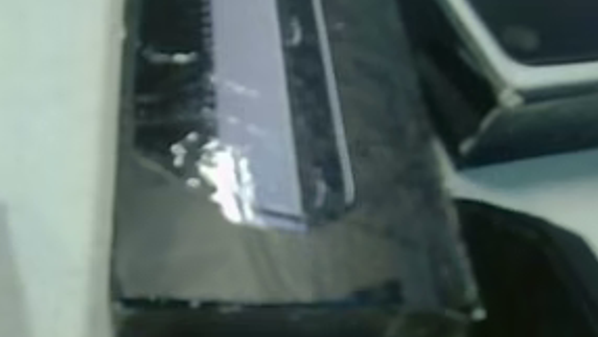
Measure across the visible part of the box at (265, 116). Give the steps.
True size ≈ 5.2 cm
Edges: (122, 116), (425, 116)
Size in pixels = 425 - 122 = 303 px
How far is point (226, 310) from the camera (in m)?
0.087
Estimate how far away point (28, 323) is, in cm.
10.9
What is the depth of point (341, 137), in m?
0.103
